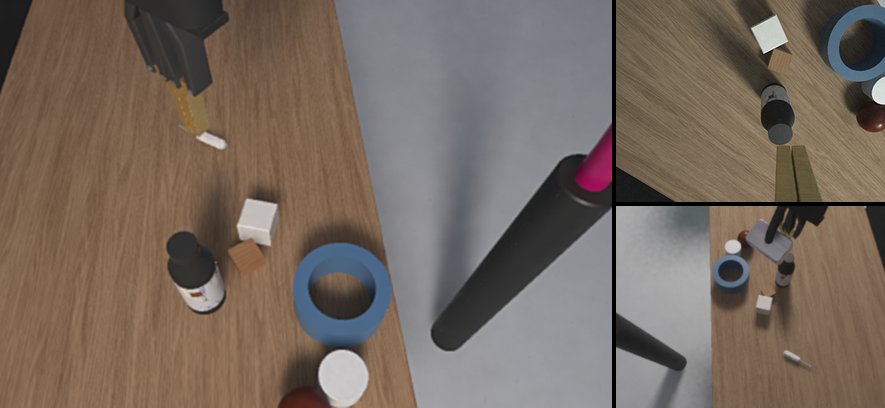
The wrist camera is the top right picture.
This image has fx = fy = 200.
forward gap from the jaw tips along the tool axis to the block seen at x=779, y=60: 23.0 centimetres
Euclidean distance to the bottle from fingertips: 14.4 centimetres
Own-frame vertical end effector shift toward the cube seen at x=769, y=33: Up
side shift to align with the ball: Right: 16.0 centimetres
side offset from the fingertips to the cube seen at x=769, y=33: Left: 1.4 centimetres
